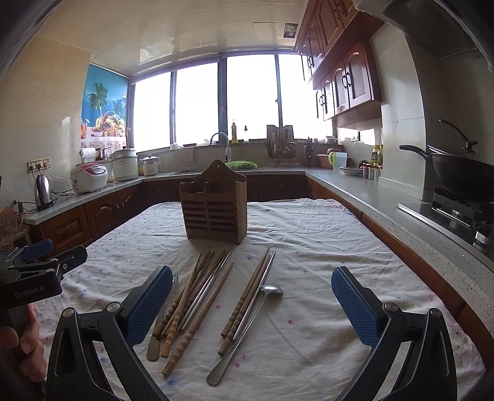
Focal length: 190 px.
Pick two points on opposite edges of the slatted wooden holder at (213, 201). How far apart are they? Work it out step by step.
Actual span ≈ 18.8 cm
Edges: (213, 162), (213, 239)
Span in the image = 239 - 162 = 77 px
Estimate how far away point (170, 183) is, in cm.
150.3
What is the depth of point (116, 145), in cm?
183.1
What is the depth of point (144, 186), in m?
1.526
